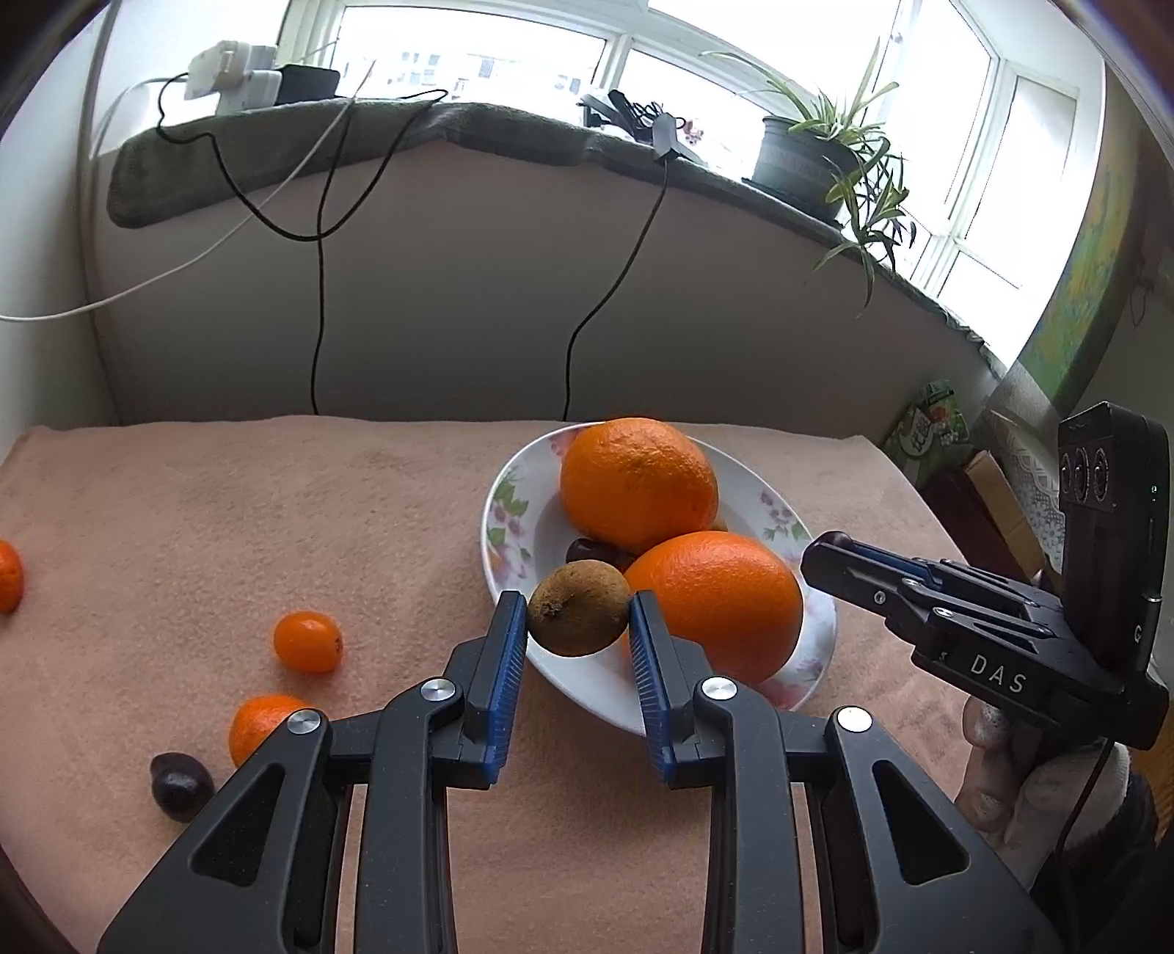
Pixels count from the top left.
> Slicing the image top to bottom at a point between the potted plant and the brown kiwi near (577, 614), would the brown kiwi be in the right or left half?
Left.
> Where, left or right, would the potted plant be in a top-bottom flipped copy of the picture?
Right.
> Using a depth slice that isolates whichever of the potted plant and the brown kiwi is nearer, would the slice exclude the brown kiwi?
No.
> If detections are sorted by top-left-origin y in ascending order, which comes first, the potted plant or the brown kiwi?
The potted plant.
